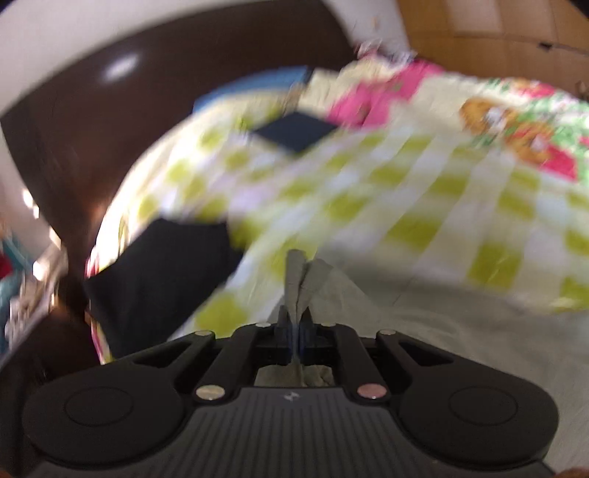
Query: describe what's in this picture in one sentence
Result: A black gripper is holding a bunched-up piece of grey fabric over a bed with a yellow-green and white checked cover, with a couple of dark flat pieces and some colorful floral fabric further back.
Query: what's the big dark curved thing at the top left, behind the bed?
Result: It's the bed's dark brown headboard.
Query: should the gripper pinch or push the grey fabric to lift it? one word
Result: Pinch
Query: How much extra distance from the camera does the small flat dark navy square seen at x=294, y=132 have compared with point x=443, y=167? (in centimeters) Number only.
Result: 28.1
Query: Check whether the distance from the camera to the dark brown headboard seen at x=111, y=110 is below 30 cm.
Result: No
